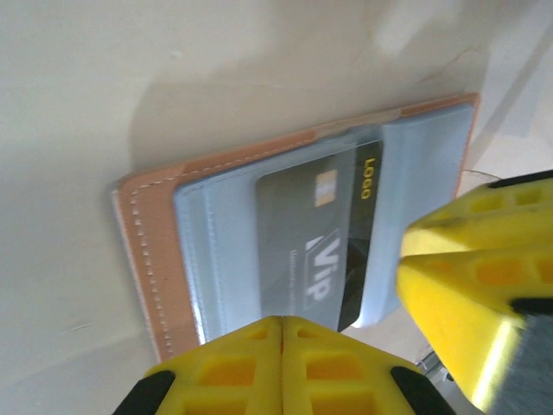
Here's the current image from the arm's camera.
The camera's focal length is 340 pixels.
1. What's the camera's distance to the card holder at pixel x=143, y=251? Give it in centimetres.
Around 8 centimetres.
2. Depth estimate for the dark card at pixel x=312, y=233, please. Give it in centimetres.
Around 11 centimetres.
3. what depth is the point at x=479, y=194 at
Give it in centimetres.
Around 12 centimetres.
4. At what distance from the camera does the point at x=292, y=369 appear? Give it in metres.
Around 0.06 metres.
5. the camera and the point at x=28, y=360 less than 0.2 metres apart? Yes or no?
Yes.
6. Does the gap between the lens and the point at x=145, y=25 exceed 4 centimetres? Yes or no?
Yes.
